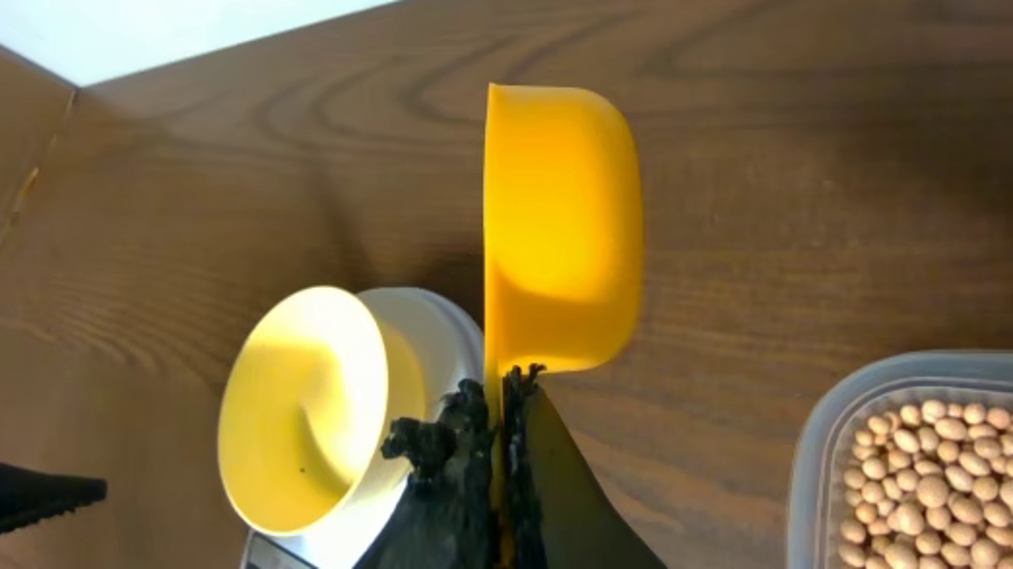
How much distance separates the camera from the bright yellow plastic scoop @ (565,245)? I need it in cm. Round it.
10 centimetres

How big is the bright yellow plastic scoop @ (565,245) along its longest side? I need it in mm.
49 millimetres

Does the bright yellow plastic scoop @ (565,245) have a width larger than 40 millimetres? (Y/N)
N

